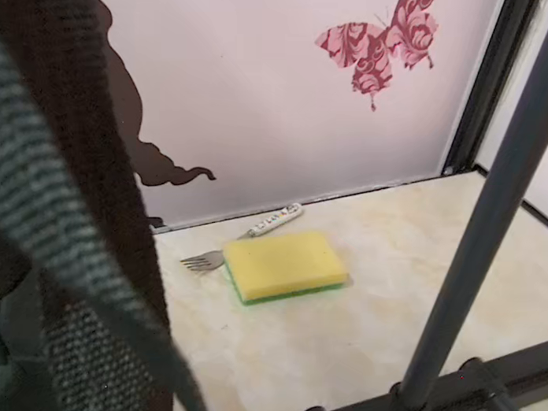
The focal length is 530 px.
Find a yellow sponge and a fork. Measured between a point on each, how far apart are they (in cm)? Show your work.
Yellow sponge: at (286, 264), depth ~ 55.4 cm
Fork: at (207, 261), depth ~ 57.3 cm
Difference in the image plane ~ 8.4 cm
Depth difference = 57.3 - 55.4 = 1.9 cm
Total distance = sqrt(difference in the image plane**2 + depth difference**2) = sqrt(8.4**2 + 1.9**2) = 8.6 cm
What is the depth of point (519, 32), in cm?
69.1
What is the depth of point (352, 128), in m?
0.710
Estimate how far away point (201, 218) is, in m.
0.702
